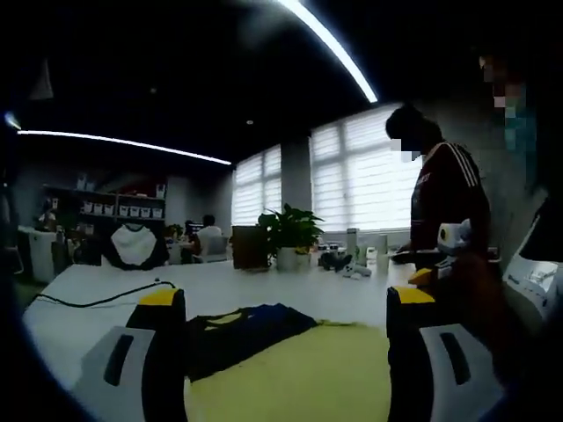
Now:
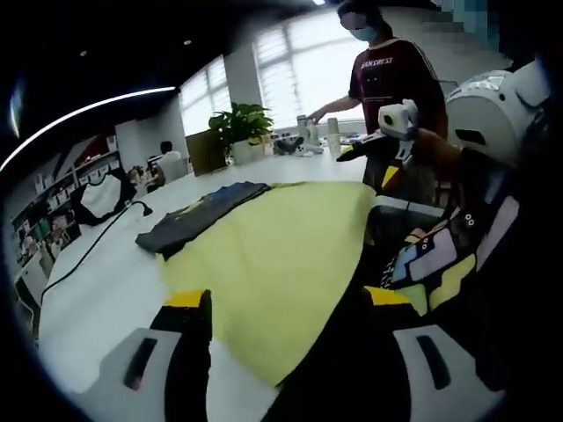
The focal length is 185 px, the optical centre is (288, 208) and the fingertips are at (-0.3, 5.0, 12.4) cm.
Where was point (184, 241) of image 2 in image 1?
[214, 368]
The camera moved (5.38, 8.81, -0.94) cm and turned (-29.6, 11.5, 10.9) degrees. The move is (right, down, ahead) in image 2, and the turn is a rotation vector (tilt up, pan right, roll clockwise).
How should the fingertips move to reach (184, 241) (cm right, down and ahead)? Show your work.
Same point in image 1: (214, 368)
Lens distortion: too large to triangulate
Depth by eye ≈ 26.4 cm
Right of the camera ≈ -16.8 cm
Down from the camera ≈ 5.3 cm
Offset = (right, down, depth) - fingertips = (-16.8, 5.3, 26.4) - (-0.3, 5.0, 12.4) = (-16.5, 0.3, 14.0) cm
Between the fingers? no
